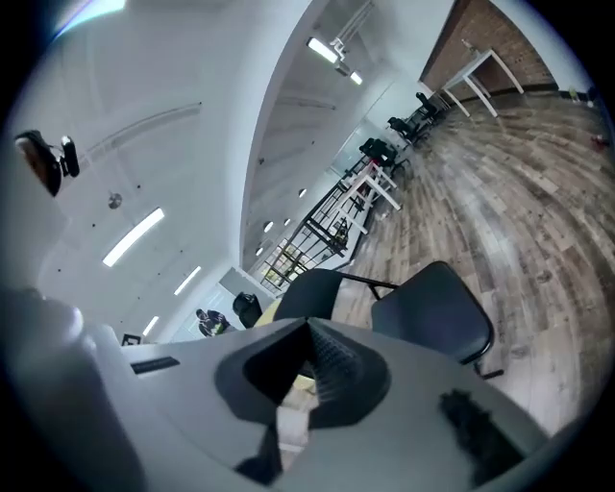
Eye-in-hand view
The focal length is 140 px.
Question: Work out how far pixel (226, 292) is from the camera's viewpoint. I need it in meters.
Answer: 4.927 meters

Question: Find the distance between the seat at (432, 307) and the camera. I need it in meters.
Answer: 0.370 meters

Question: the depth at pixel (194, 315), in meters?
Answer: 4.021 meters

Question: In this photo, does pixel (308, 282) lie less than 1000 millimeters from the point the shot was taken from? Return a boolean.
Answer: true

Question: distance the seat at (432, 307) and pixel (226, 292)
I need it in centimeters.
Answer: 601.7 centimeters

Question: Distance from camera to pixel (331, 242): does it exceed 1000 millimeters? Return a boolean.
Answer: true

